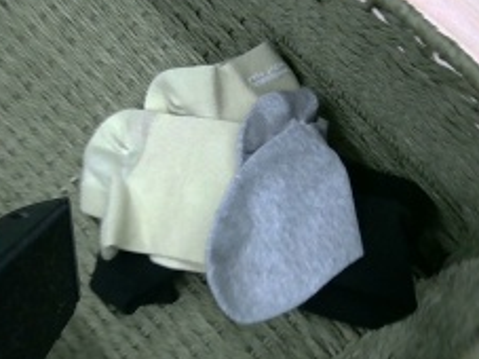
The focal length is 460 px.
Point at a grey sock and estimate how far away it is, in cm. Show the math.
Position in the image: (285, 239)
Endpoints: (253, 108), (293, 306)
Apparent size = sqrt((293 - 253)^2 + (306 - 108)^2) = 202 px
Physical size ≈ 10.3 cm
Depth = focal length * physical size / apparent size = 460 * 10.3 / 202 = 23.5 cm
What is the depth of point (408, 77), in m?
0.186
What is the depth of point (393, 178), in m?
0.258
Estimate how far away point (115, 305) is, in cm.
24.4
